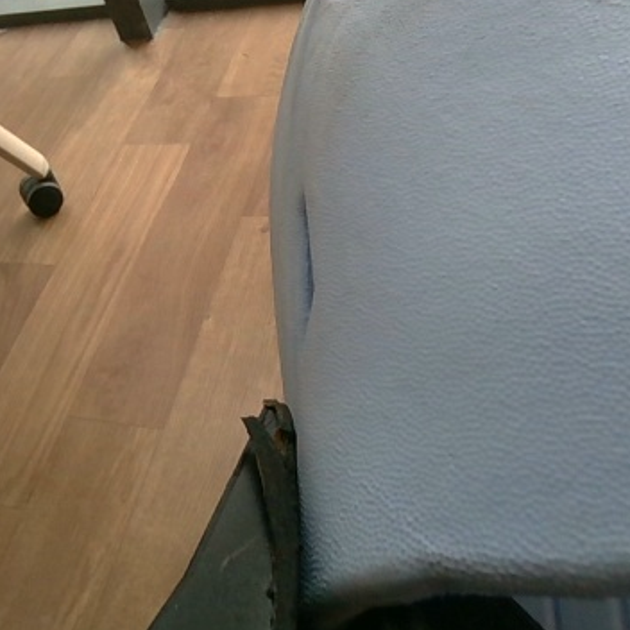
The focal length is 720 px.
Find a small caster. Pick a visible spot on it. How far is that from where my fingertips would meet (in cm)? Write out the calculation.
Where the fingertips would meet: pixel (301, 423), depth: about 10.2 cm
Small caster: pixel (43, 195), depth: about 93.8 cm
Ahead = object depth - fingertip depth = 93.8 - 10.2 = 83.6 cm
Right of the fingertips: about -26.5 cm
Down from the fingertips: about -12.3 cm
Straight-line distance = sqrt(ahead^2 + right^2 + down^2) = sqrt(83.6^2 + (-26.5)^2 + (-12.3)^2) = 88.6 cm
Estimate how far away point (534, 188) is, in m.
0.065
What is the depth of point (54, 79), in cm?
121.6
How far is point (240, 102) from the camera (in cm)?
101.8
